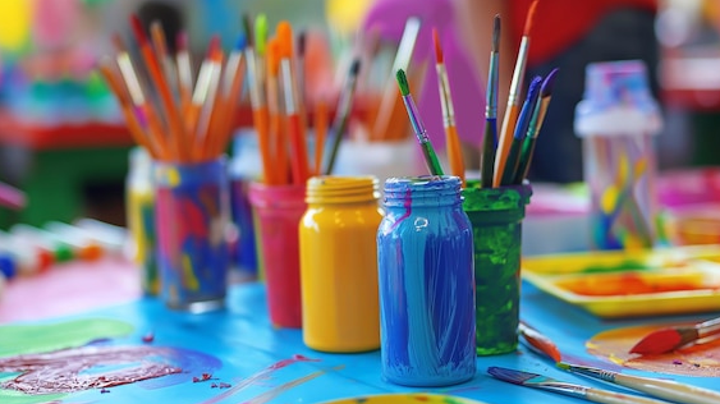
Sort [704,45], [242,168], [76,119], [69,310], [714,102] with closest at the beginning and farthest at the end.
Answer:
1. [69,310]
2. [242,168]
3. [76,119]
4. [714,102]
5. [704,45]

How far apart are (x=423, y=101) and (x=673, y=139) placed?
2.88 metres

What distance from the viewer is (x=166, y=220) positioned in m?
0.97

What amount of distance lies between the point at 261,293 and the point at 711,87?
2.95 meters

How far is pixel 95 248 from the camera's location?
4.45 feet

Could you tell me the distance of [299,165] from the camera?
2.87ft

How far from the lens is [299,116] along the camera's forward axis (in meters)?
0.86

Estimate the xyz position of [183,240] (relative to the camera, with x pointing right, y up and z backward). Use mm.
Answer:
(-198, -44, -968)

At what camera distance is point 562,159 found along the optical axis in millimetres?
1759

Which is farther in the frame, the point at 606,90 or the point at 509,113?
the point at 606,90

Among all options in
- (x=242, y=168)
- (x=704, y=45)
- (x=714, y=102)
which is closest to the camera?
(x=242, y=168)

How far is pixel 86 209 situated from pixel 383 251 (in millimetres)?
2568

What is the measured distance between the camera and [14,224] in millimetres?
2465

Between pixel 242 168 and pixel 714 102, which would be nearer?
pixel 242 168

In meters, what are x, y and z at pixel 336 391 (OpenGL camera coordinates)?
(-0.02, -0.14, -0.64)

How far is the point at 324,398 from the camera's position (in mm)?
628

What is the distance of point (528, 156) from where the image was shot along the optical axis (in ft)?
2.37

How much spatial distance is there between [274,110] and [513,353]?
1.14 feet

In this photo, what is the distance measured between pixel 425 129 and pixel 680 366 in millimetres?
272

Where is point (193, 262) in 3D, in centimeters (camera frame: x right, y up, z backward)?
(-19, -7, -97)

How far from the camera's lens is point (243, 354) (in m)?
0.77

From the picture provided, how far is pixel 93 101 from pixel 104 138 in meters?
0.42
